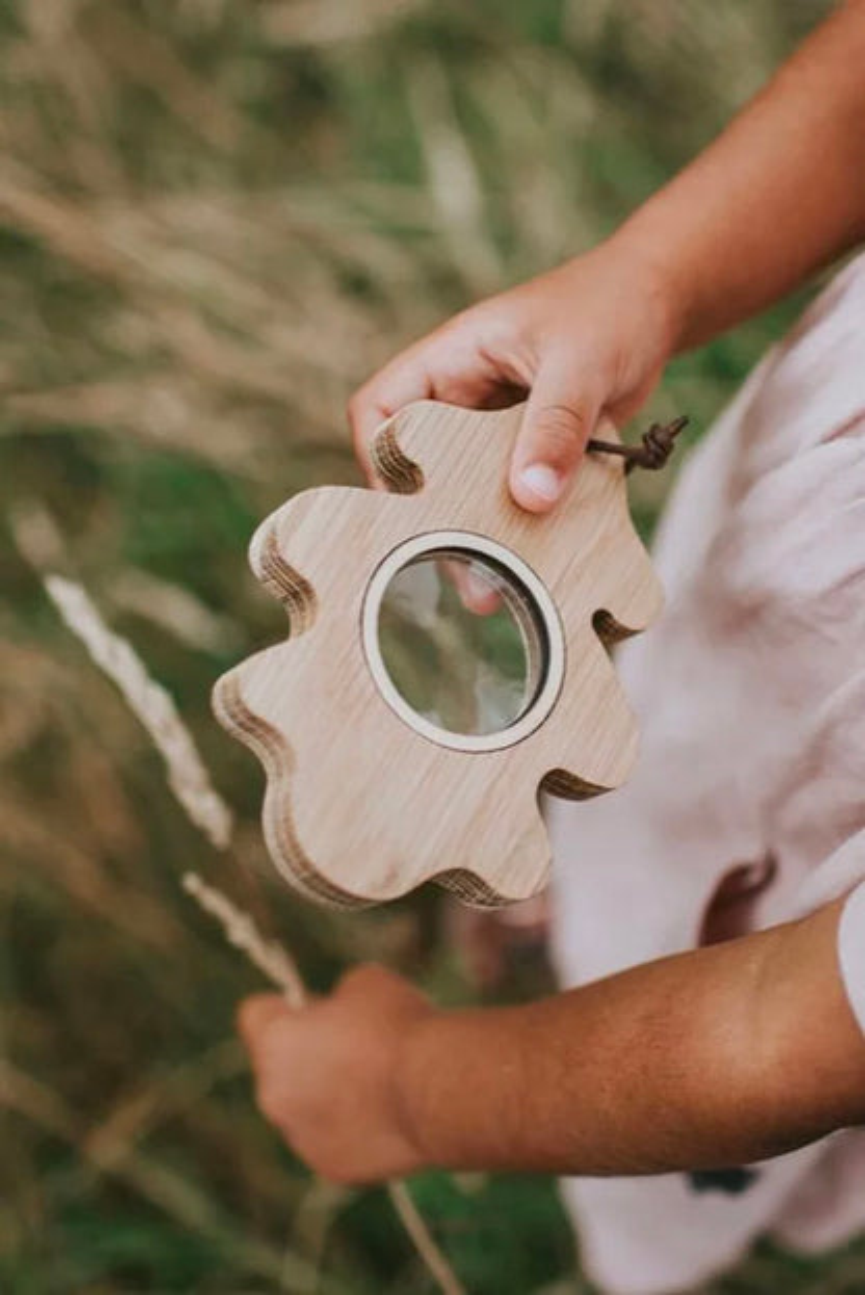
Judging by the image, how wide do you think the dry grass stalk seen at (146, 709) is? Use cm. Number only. 1.0
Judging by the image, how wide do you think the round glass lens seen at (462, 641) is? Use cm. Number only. 4.5
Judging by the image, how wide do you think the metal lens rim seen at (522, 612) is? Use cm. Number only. 5.2
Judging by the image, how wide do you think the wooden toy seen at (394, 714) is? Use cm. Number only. 11.7
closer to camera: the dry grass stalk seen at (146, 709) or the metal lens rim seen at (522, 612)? metal lens rim
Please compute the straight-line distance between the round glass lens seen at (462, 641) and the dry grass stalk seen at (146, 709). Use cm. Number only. 10.6
